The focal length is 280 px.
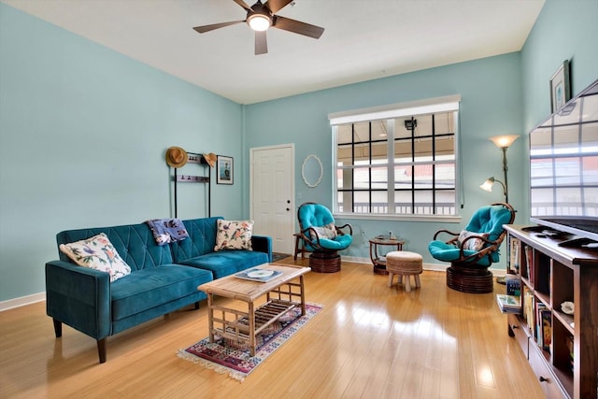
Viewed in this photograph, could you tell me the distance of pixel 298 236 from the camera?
459 centimetres

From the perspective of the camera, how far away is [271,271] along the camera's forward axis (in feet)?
7.94

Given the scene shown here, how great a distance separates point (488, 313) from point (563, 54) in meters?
2.36

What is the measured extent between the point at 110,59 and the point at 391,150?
13.5 feet

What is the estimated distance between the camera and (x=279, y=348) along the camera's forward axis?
2045 mm

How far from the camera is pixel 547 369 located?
147cm

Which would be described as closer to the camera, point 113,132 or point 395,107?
point 113,132

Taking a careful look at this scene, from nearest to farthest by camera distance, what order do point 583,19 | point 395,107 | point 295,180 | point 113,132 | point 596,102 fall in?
point 596,102, point 583,19, point 113,132, point 395,107, point 295,180

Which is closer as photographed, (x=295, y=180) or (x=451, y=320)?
(x=451, y=320)

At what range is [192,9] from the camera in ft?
9.20

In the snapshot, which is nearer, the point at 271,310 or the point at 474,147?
the point at 271,310

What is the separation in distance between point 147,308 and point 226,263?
929mm

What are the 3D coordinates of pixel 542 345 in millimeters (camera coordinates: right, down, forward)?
(1393, 834, 1611)

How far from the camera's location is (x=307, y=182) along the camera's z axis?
5086 millimetres

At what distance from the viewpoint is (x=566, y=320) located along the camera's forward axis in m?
1.30

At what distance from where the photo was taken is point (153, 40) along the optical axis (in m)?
3.37

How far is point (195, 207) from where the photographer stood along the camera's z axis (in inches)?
187

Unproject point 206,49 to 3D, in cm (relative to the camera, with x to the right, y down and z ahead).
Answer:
(-118, -191, 360)

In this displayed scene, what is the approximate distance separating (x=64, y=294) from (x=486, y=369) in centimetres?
292

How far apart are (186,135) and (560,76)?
4.62 meters

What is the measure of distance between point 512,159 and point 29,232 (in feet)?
18.8

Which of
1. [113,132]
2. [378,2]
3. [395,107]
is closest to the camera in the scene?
[378,2]

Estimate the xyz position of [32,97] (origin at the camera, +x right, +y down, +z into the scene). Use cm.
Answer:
(-278, -106, 294)
